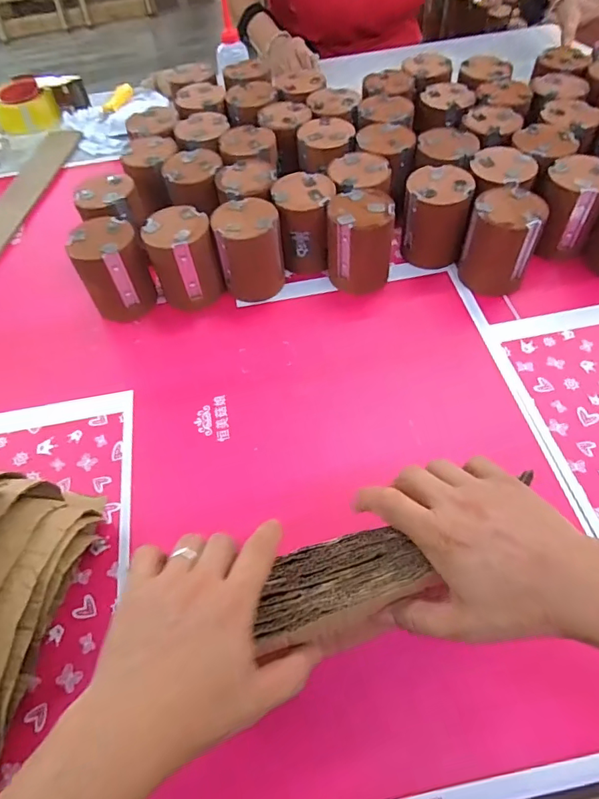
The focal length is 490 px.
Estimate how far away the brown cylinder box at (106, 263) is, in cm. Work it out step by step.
Opposite edges: (88, 220), (138, 320)
Physical size ≈ 13.8 cm
Apparent size = √((138 - 88)² + (320 - 220)²) = 112 px
Depth = focal length × physical size / apparent size = 490 × 13.8 / 112 = 60.4 cm
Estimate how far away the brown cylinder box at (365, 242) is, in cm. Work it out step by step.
Opposite edges: (361, 189), (361, 295)
Physical size ≈ 13.1 cm
Apparent size = 295 - 189 = 106 px
Depth = focal length × physical size / apparent size = 490 × 13.1 / 106 = 60.6 cm
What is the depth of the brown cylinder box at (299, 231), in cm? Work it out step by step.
Opposite edges: (302, 172), (302, 278)
Physical size ≈ 13.6 cm
Apparent size = 278 - 172 = 106 px
Depth = focal length × physical size / apparent size = 490 × 13.6 / 106 = 62.9 cm
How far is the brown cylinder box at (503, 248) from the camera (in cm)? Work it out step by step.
Opposite edges: (519, 187), (479, 296)
Physical size ≈ 14.1 cm
Apparent size = √((519 - 479)² + (296 - 187)²) = 116 px
Depth = focal length × physical size / apparent size = 490 × 14.1 / 116 = 59.6 cm
